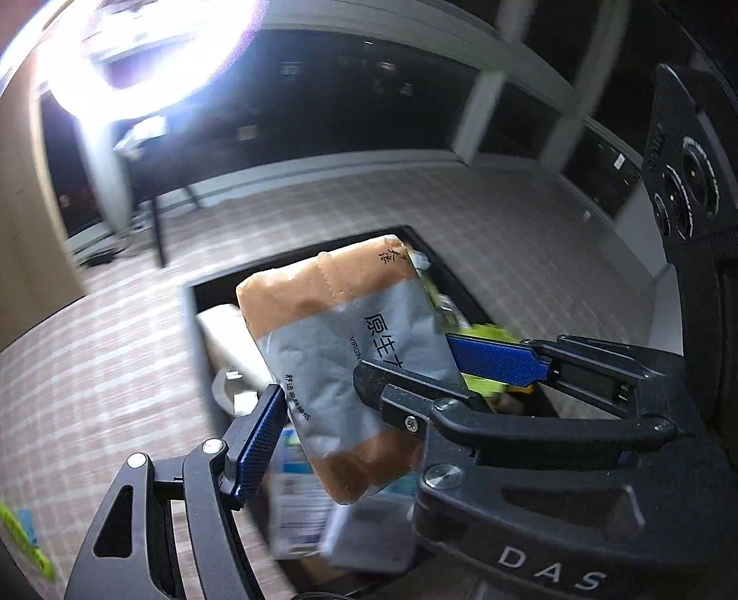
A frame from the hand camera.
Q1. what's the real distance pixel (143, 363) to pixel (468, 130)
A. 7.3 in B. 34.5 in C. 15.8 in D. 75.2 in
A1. B

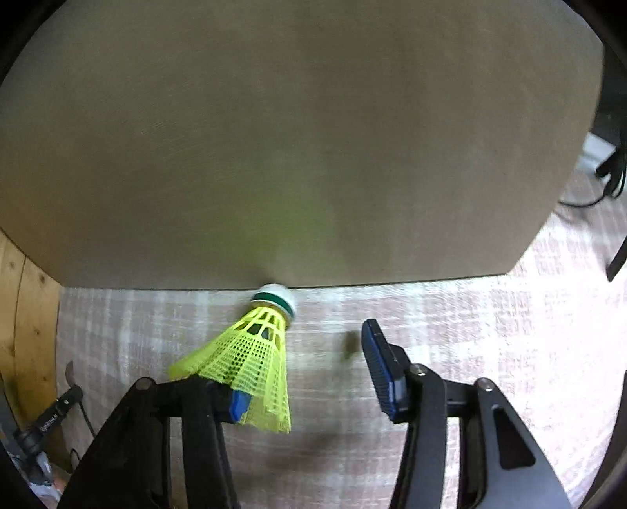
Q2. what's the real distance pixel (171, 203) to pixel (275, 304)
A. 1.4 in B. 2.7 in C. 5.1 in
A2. B

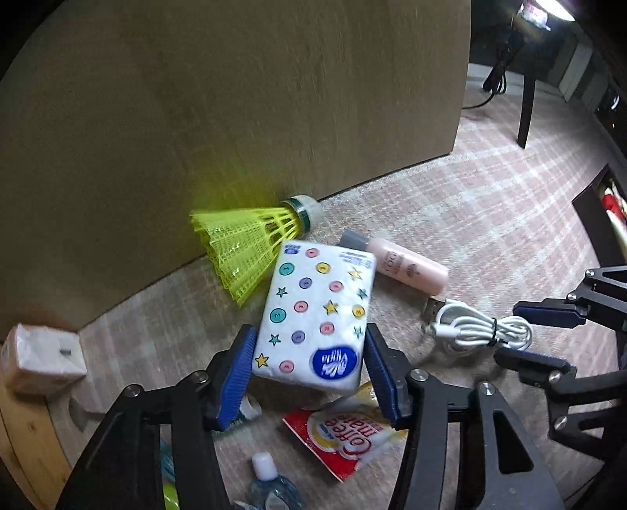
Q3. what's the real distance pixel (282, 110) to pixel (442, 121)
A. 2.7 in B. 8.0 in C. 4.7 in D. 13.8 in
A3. C

